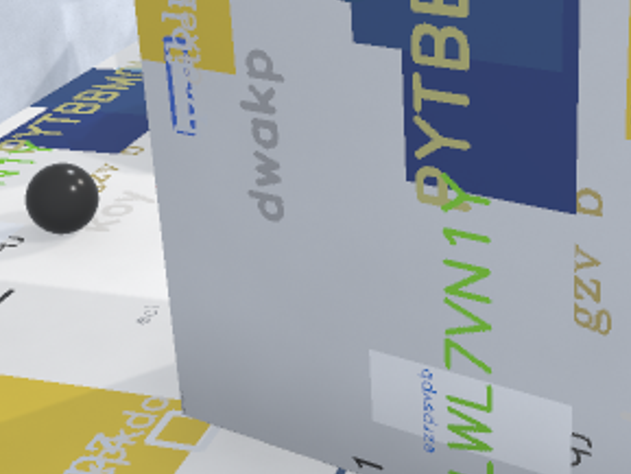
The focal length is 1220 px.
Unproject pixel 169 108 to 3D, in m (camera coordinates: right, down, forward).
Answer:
(-0.036, -0.032, 0.304)

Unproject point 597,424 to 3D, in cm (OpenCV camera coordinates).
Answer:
(6.2, 4.1, 26.8)

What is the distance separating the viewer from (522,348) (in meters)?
0.272

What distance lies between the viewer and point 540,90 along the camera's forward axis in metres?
0.243

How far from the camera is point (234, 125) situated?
0.294 meters

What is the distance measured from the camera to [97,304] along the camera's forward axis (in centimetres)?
41.0

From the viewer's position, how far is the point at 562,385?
0.884 ft

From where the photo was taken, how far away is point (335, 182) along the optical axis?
283 millimetres

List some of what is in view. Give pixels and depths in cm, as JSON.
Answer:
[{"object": "box", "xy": [573, 66], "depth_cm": 23.7}, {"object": "ball", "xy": [62, 197], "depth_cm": 44.5}]

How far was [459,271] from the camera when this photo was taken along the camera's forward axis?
0.273 metres

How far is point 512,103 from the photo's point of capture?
0.814 ft
